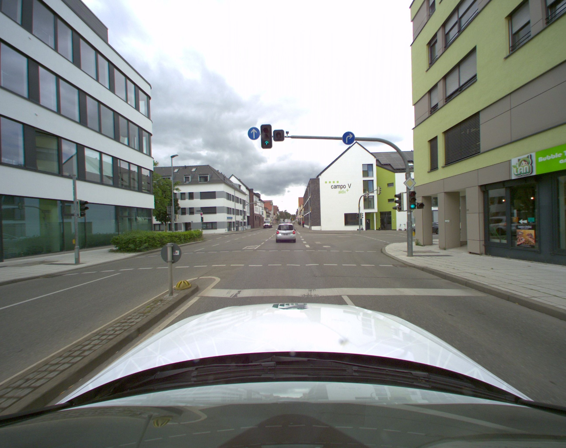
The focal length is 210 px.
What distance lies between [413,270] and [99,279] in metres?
10.4

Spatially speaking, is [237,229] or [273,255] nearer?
[273,255]

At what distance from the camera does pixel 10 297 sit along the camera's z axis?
558 cm

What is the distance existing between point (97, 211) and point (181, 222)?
16.3m

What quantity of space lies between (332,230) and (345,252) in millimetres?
26254

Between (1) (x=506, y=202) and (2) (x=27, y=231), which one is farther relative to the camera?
(2) (x=27, y=231)

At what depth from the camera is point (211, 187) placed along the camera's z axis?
3873 cm

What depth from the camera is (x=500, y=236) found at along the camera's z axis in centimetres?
974

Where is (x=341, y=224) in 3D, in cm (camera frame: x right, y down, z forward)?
(1001, 36, 3905)

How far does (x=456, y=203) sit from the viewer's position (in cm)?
1182

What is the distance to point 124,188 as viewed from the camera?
1779 centimetres

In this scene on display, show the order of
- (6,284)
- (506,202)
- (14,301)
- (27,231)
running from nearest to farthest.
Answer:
1. (14,301)
2. (6,284)
3. (506,202)
4. (27,231)

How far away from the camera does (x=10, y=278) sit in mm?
7713

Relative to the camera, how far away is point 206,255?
11.4m

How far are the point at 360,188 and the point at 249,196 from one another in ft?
109

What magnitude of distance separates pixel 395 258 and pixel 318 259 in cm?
354

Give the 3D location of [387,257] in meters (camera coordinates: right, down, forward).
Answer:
(4.70, 1.59, 9.89)

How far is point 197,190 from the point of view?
127 ft

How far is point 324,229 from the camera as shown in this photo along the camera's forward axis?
39.2 meters

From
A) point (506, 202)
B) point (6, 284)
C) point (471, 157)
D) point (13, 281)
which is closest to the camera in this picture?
point (6, 284)

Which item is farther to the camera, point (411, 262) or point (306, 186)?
point (306, 186)

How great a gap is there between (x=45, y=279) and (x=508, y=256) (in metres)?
17.9

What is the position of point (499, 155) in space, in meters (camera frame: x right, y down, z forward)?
(8.73, -2.72, 8.68)
